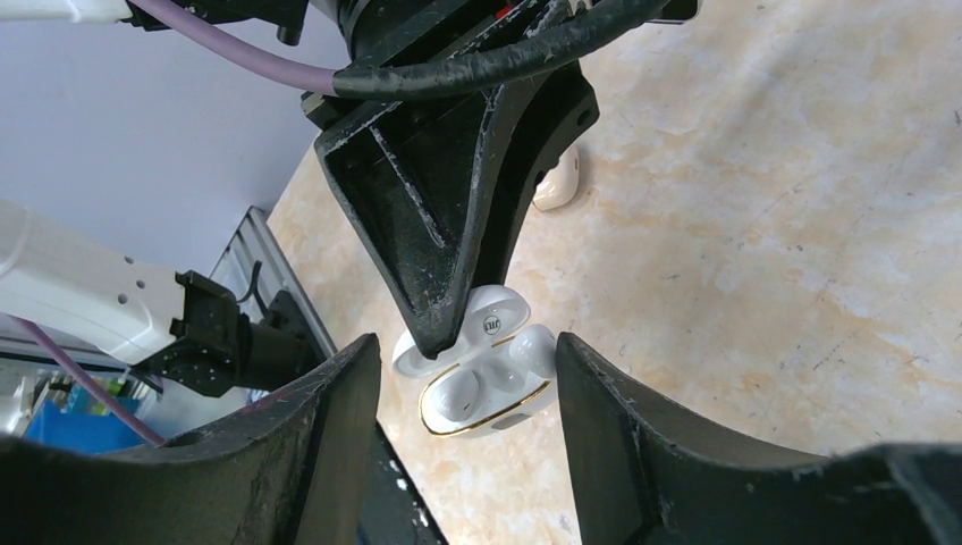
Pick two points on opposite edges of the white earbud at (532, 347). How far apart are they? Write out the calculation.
Actual span ≈ 1.4 cm
Opposite edges: (532, 326), (532, 370)
Span in the image = 370 − 326 = 44 px
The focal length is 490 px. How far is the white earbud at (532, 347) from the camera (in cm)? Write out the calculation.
Depth = focal length × actual span ÷ span in the image = 490 × 1.4 ÷ 44 = 15.6 cm
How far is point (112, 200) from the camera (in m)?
0.614
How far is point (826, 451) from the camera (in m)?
0.219
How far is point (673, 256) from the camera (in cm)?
29.1
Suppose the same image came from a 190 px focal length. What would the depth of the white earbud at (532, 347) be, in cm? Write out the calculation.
Depth = focal length × actual span ÷ span in the image = 190 × 1.4 ÷ 44 = 6.0 cm
